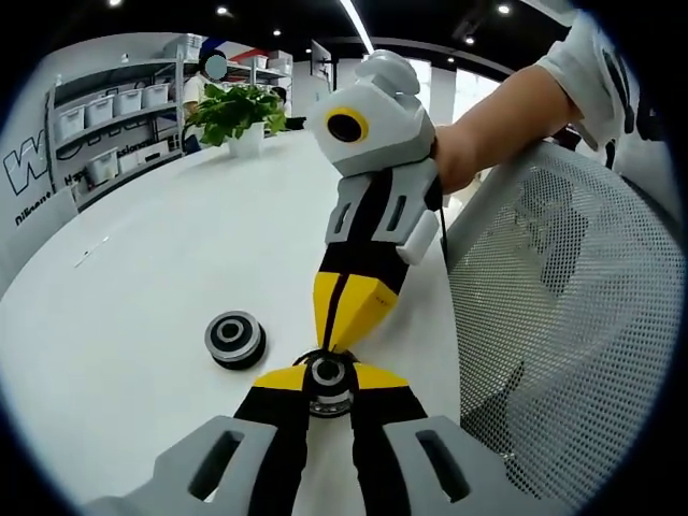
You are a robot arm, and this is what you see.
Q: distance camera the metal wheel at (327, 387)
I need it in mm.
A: 114
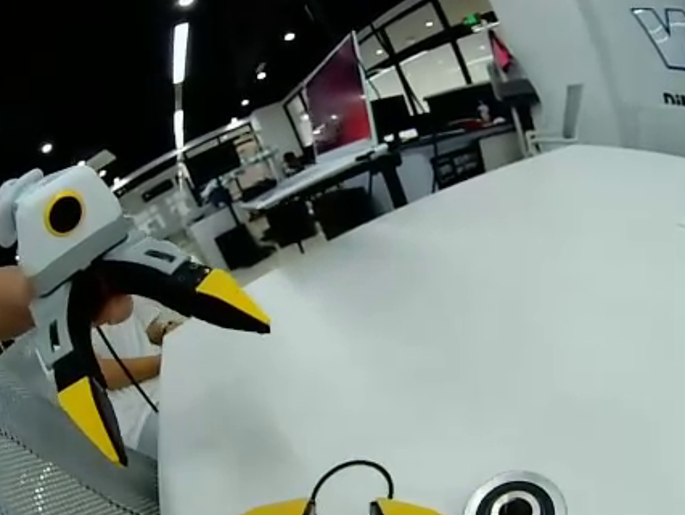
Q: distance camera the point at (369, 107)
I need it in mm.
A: 562
